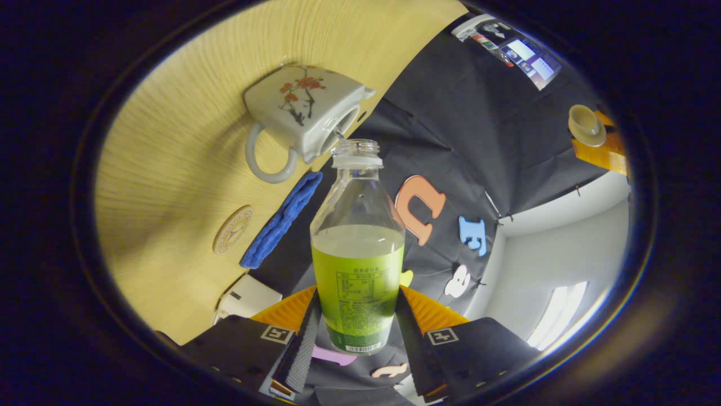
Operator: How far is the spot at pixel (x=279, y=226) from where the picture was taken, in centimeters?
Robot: 43.6 centimeters.
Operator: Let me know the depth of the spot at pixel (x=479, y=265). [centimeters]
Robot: 114.1 centimeters.
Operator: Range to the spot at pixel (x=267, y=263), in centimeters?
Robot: 57.4 centimeters.
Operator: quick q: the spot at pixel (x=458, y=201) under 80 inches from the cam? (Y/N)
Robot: Y.
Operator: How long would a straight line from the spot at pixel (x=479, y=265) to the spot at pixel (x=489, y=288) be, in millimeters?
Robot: 1082 millimeters.
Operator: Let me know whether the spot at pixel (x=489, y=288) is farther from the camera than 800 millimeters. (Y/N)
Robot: Y.
